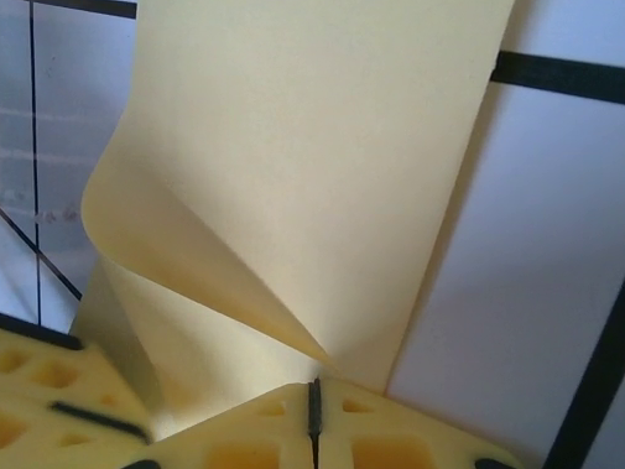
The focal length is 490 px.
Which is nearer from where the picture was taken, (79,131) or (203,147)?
(203,147)

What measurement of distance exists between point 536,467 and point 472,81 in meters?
0.055

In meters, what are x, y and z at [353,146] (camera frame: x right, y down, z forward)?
(0.007, -0.015, 0.083)

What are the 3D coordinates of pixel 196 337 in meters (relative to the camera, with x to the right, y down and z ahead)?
(-0.030, 0.027, 0.126)

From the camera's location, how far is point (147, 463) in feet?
0.209

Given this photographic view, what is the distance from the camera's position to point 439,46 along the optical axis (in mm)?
70

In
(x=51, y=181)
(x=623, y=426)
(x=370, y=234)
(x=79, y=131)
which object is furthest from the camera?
(x=51, y=181)

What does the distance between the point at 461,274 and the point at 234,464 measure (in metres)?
0.043

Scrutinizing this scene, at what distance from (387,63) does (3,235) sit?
0.772 ft

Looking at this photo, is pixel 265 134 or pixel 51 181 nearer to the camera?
pixel 265 134

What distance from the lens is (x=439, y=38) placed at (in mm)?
70

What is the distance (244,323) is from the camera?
0.112m

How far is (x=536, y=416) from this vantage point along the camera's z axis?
0.224ft

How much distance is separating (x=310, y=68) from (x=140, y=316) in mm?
91

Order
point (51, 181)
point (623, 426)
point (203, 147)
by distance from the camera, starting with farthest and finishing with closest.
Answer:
1. point (51, 181)
2. point (203, 147)
3. point (623, 426)

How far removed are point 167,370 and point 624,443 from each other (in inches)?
4.35

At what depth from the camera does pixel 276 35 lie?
0.300 feet

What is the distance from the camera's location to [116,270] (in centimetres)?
14.5

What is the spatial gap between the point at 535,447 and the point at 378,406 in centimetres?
2.4

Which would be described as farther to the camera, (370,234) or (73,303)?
(73,303)

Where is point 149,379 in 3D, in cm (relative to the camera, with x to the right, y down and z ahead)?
(-4.8, 4.2, 14.2)

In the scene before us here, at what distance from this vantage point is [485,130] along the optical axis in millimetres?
67

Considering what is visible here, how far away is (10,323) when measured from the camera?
125 millimetres
